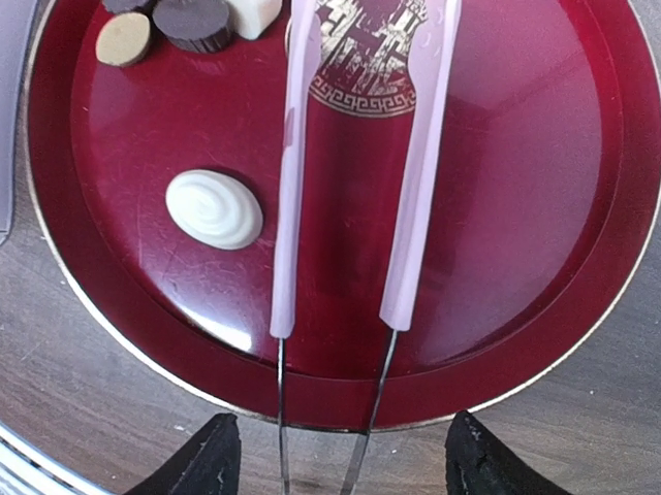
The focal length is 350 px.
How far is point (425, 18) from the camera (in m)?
0.129
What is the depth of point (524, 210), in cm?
13.6
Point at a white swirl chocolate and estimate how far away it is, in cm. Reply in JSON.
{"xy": [215, 209], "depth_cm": 11.5}
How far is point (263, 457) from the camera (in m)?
0.140
